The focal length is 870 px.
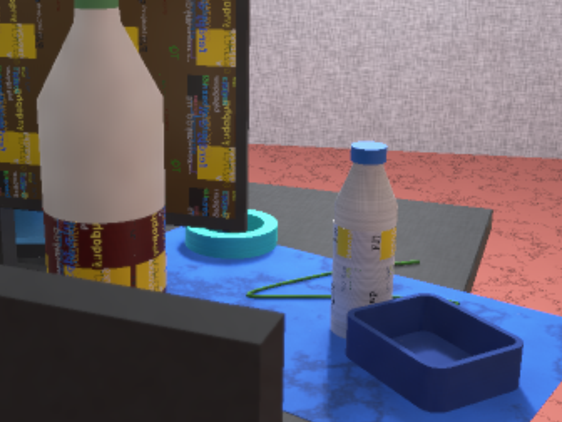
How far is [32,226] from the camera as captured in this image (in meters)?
0.946

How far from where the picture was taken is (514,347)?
27.00 inches

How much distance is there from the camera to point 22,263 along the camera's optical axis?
890 mm

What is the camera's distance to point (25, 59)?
0.725 meters

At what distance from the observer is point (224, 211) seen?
2.377 feet

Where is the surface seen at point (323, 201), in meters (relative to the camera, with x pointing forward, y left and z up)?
(1.156, -0.055, 0.012)

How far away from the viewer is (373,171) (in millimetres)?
735

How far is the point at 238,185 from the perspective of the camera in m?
0.715

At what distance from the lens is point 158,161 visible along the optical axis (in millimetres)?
596

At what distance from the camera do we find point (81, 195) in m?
0.572

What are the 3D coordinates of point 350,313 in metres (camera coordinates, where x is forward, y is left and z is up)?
(0.734, -0.057, -0.085)
